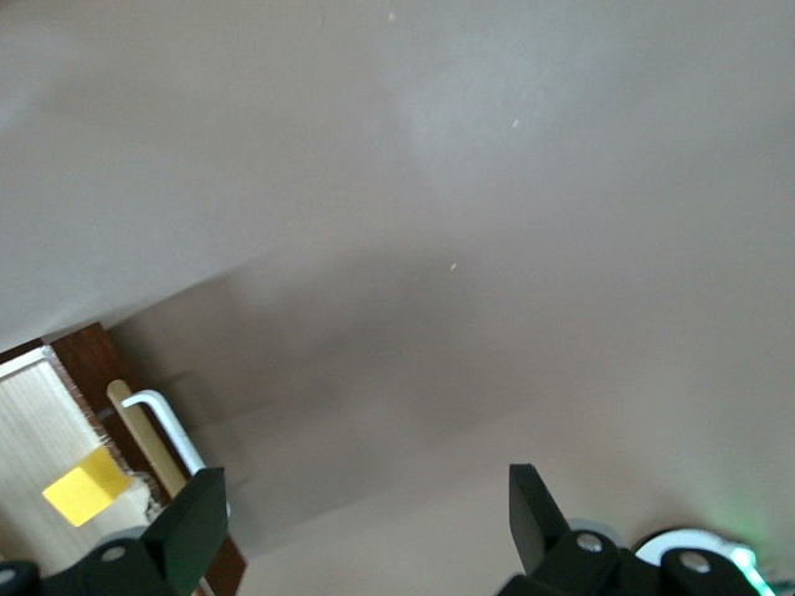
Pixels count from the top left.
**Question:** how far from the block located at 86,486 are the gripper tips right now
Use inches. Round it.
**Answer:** around 17 in

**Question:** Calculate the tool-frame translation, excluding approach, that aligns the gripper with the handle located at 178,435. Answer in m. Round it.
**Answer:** left: 0.21 m, down: 0.11 m

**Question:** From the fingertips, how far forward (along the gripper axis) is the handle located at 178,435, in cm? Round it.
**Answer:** around 30 cm

